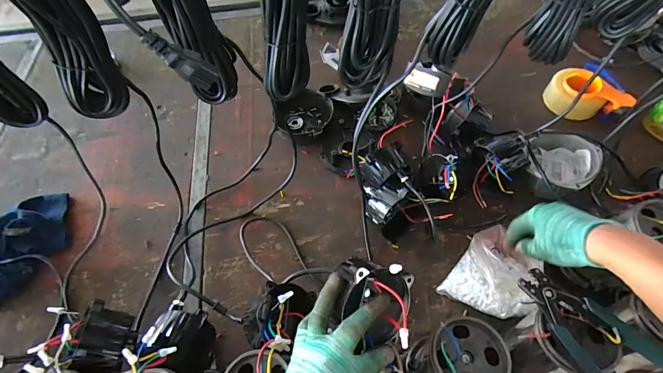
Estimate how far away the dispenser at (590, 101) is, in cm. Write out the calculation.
Opposite edges: (563, 68), (630, 107)
True span ≈ 17.7 cm
Apparent span = √((630 − 563)² + (107 − 68)²) = 78 px
Focal length ≈ 340 px
Depth = focal length × true span / apparent span = 340 × 17.7 / 78 = 77.2 cm
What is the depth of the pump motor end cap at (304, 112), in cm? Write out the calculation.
Opposite edges: (277, 112), (333, 112)
True span ≈ 13.5 cm
Apparent span = 333 − 277 = 56 px
Depth = focal length × true span / apparent span = 340 × 13.5 / 56 = 82.0 cm
